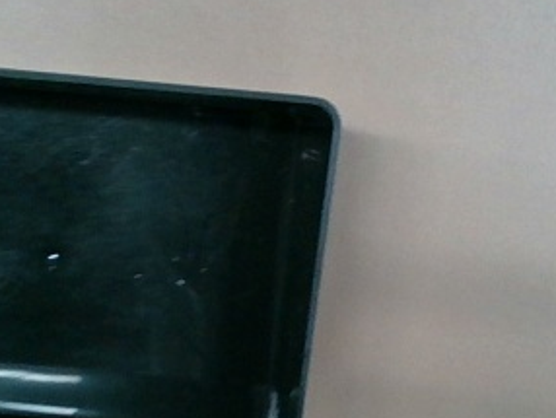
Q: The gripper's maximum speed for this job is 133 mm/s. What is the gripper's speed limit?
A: 133 mm/s
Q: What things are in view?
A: A dark, shiny tray with a raised rim lies on a plain pinkish-beige surface.
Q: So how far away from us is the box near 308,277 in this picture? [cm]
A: 42.9
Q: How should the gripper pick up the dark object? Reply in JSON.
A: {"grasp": "pinch the raised rim", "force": "gentle", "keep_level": true}
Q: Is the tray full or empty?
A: The visible part of the tray looks empty, apart from a few small bright specks or reflections.
